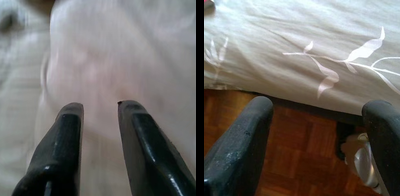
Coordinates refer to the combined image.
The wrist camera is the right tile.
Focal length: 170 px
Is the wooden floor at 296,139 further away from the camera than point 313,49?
yes
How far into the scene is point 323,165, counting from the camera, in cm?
70.4 cm
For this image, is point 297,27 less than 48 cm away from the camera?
yes
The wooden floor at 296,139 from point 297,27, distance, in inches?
22.0 in
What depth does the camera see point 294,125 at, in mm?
708 mm
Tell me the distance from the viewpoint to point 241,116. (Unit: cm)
7.4 cm
